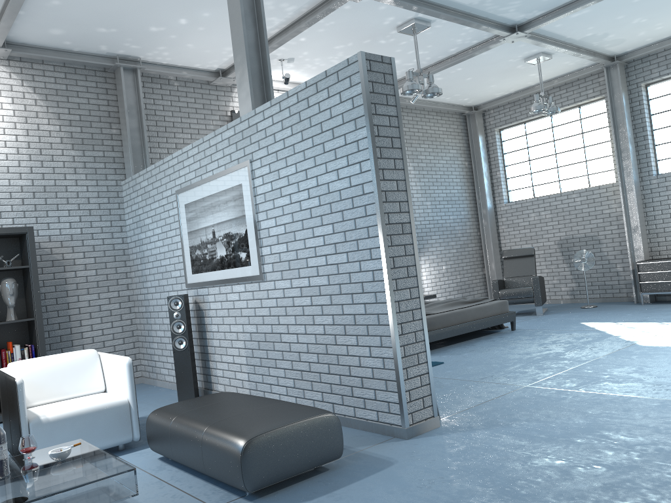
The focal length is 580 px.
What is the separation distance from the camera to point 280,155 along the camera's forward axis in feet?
14.9

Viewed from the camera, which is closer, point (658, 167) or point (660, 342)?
point (660, 342)

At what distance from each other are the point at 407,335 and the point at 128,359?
204cm

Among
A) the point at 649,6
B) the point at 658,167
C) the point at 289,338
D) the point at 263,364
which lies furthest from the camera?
the point at 658,167

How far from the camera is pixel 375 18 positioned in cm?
686

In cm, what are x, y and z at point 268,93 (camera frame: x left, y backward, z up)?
(58, -502, 137)

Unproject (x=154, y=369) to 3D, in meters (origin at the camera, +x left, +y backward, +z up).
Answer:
(2.12, -6.82, -1.39)

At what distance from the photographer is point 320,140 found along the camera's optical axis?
13.5ft

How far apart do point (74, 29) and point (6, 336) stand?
3342mm

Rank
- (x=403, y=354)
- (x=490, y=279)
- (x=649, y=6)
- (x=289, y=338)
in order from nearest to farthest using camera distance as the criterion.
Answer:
(x=403, y=354)
(x=289, y=338)
(x=649, y=6)
(x=490, y=279)

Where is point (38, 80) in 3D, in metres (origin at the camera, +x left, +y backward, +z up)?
(3.44, -6.73, 1.99)

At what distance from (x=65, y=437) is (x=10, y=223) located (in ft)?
11.3

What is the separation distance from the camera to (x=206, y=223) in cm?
552

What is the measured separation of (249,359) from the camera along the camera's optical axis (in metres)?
5.11

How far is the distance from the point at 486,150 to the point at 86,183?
25.1ft

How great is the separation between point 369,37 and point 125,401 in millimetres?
5352

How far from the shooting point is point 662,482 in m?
2.62

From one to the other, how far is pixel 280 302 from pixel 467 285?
23.9 feet

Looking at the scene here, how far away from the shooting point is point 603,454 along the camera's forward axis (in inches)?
120

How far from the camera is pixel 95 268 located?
22.7 ft

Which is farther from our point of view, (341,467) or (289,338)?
(289,338)

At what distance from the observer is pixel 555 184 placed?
10.8 m

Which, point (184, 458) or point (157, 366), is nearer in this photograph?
point (184, 458)
